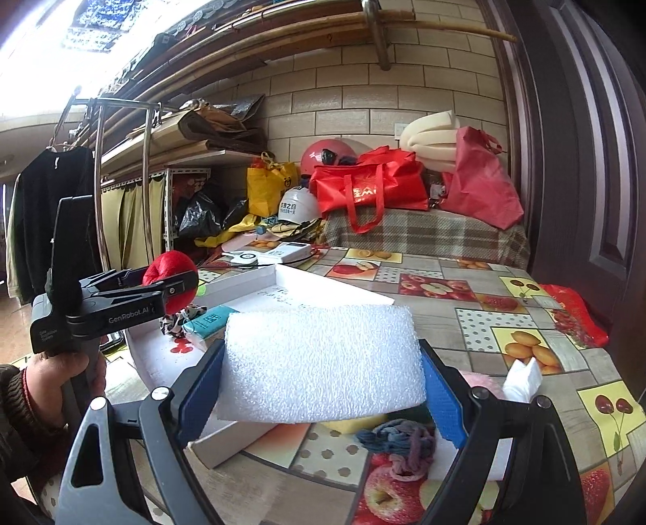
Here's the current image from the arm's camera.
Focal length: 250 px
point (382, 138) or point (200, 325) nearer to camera Point (200, 325).
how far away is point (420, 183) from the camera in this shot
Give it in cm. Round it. 76 cm.
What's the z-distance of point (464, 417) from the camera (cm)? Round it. 6 cm.
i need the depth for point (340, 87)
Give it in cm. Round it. 99 cm.
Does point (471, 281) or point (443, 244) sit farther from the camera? Point (443, 244).
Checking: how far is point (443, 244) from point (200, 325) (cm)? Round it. 74 cm.
